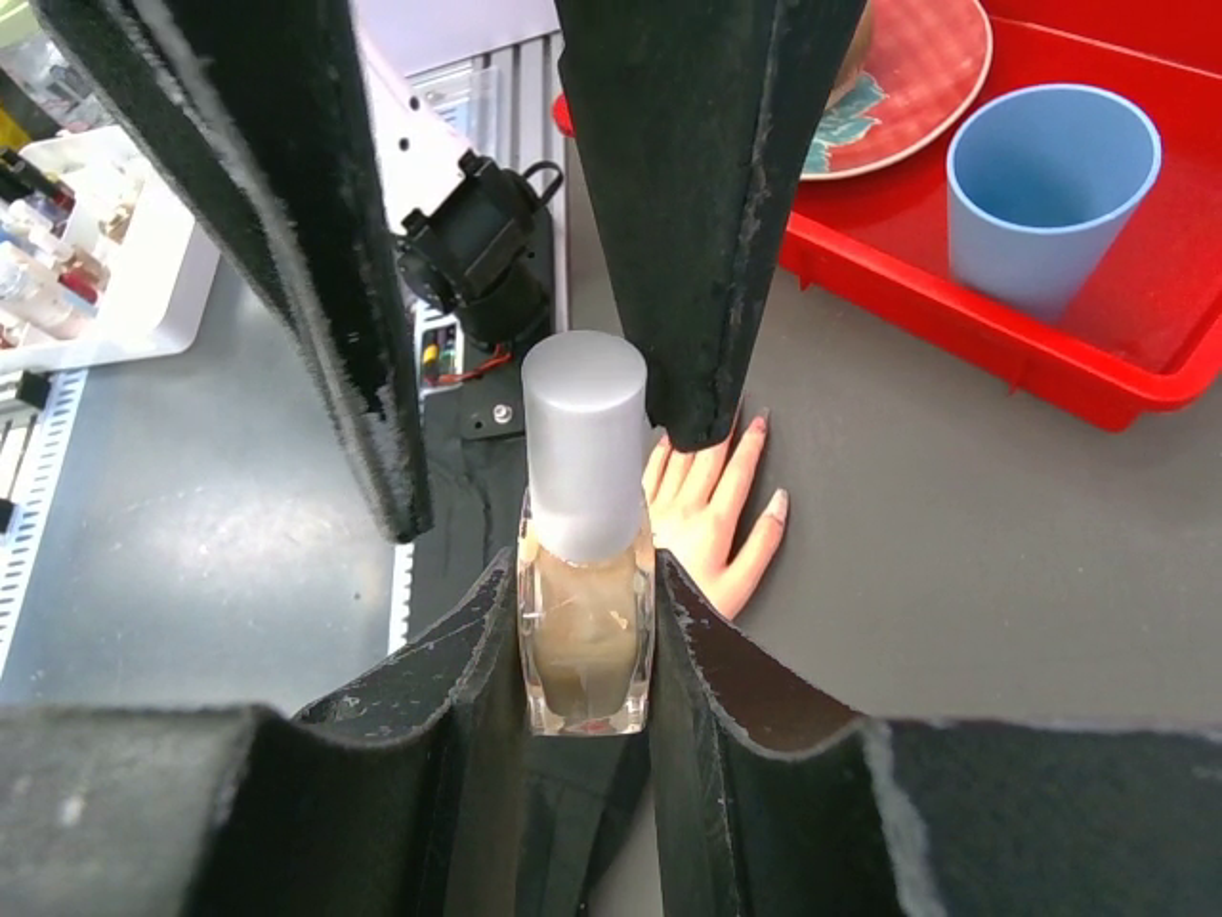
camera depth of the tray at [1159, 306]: 17.0 inches
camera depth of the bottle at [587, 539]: 4.1 inches
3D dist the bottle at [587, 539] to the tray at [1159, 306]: 18.6 inches
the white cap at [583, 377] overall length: 1.3 inches
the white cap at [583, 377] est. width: 0.6 inches
